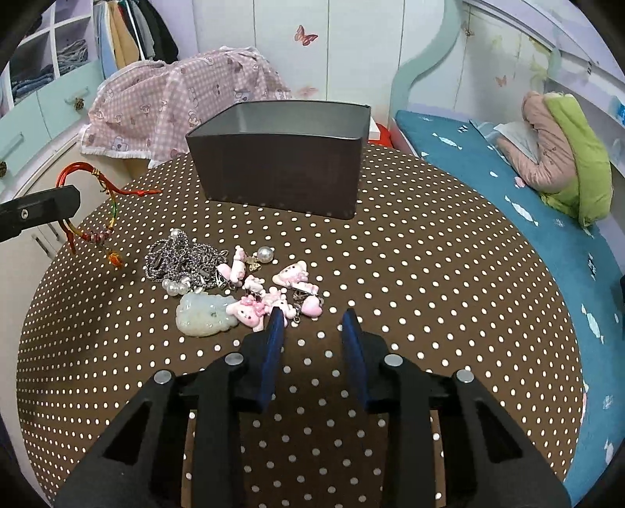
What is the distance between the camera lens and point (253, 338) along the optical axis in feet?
0.304

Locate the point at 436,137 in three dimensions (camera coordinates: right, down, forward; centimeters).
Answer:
(59.5, -56.0, 95.0)

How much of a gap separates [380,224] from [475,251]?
0.276 ft

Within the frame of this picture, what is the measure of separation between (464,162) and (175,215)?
1.041 meters

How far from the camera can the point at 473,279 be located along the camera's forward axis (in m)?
0.146

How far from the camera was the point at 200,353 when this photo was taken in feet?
0.398

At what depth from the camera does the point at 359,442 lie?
8.9cm

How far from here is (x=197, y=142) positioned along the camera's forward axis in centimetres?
16.3

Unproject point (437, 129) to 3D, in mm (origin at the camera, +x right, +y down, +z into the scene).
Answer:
(659, -658, 1022)

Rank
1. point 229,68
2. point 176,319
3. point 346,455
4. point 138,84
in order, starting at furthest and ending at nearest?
point 229,68, point 138,84, point 176,319, point 346,455

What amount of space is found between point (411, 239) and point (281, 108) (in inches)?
7.04

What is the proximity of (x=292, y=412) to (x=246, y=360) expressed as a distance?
50 millimetres

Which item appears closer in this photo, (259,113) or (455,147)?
(259,113)

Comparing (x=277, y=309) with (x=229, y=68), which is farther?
(x=229, y=68)

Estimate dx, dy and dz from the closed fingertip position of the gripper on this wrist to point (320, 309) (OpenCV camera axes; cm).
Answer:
(0.4, -0.6, 0.3)

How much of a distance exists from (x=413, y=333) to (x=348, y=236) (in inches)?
3.31

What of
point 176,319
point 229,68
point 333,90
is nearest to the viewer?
point 176,319

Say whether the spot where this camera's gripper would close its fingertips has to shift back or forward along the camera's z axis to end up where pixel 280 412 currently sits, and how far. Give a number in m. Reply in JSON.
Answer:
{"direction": "back", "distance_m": 0.028}

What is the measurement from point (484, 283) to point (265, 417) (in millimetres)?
168

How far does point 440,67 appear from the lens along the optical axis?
0.909 metres

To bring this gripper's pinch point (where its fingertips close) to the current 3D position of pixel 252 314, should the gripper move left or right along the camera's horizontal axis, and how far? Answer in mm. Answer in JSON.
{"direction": "left", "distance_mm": 34}

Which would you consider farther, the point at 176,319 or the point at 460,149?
the point at 460,149

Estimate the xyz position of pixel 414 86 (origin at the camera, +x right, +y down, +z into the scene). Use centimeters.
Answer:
(58.5, -95.9, 104.0)

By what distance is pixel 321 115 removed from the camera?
0.211 m

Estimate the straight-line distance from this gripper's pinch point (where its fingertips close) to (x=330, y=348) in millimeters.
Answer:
18

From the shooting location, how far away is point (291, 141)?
0.146 metres

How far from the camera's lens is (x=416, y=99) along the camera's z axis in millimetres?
1101
